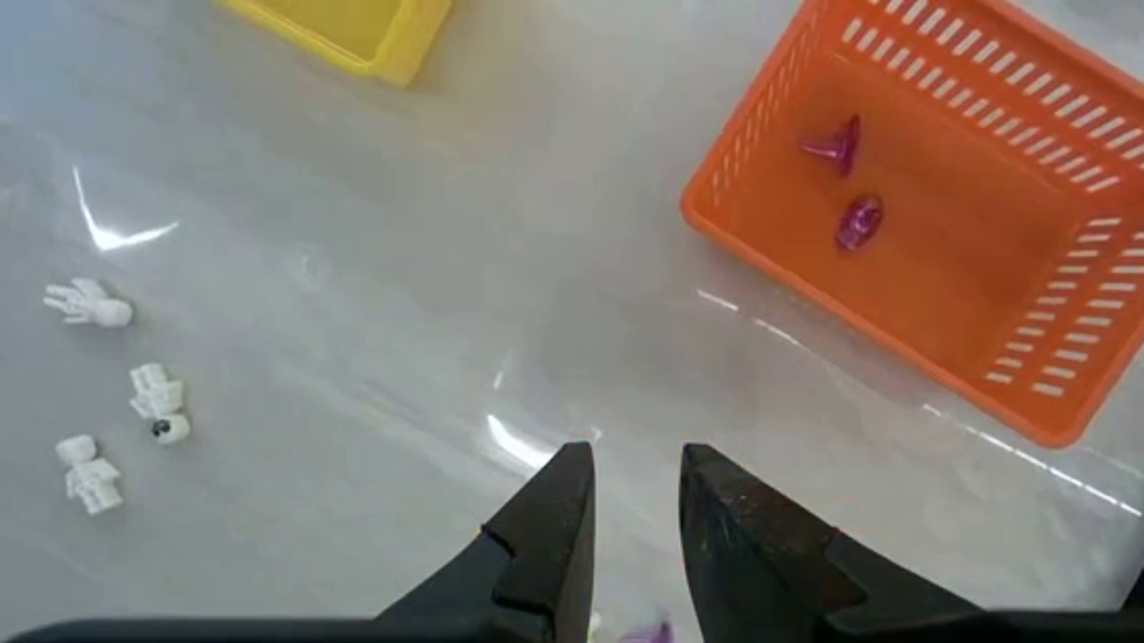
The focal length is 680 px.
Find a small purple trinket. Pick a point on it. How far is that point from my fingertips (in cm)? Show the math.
Where the fingertips would meet: pixel (650, 485), depth ≈ 10.9 cm
Small purple trinket: pixel (861, 224), depth ≈ 26.9 cm
Ahead = object depth - fingertip depth = 26.9 - 10.9 = 16.0 cm
Right of the fingertips ≈ 10.0 cm
Down from the fingertips ≈ -7.7 cm
Distance = √(ahead² + right² + down²) = √(16.0² + 10.0² + (-7.7)²) = 20.4 cm
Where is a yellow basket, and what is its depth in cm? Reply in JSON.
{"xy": [392, 48], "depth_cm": 22.7}
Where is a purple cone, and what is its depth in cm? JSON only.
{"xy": [648, 641], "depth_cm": 28.8}
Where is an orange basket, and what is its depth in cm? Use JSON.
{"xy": [1062, 187], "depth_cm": 26.4}
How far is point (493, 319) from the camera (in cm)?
28.5
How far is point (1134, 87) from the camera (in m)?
0.21
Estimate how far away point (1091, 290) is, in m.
0.24
